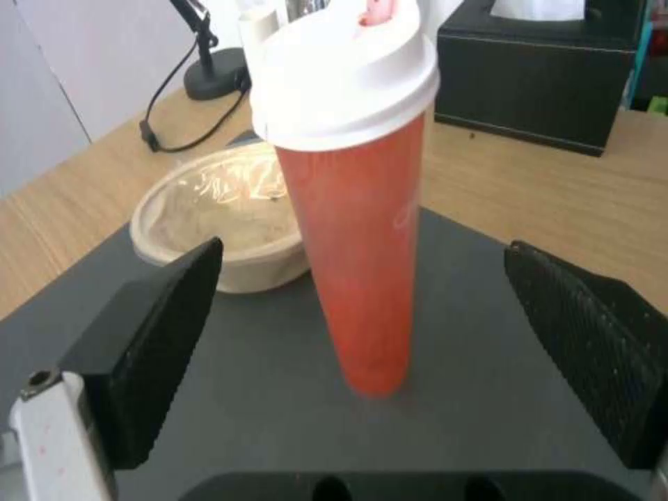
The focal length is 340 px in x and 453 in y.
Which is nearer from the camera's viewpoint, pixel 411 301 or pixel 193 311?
pixel 193 311

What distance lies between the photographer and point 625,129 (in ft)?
1.331

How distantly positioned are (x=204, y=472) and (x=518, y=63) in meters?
0.440

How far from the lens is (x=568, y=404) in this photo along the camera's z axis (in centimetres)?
23.2

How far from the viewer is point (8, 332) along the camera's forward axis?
353 millimetres

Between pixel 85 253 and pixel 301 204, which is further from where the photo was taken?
pixel 85 253

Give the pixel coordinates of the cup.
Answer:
[355, 243]

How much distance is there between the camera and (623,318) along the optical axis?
0.254ft

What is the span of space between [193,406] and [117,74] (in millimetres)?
943

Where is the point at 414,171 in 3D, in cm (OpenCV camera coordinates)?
(3.8, -2.9, 16.5)

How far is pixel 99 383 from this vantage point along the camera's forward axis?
0.067 meters

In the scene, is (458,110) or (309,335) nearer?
(309,335)

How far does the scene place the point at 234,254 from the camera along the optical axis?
0.268m

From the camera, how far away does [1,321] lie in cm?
36.5

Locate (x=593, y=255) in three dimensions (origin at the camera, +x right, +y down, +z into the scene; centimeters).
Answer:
(23.4, 0.4, 30.4)

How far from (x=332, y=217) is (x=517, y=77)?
0.347 m

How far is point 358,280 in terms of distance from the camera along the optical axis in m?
0.184

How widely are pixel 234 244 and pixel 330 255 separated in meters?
0.201
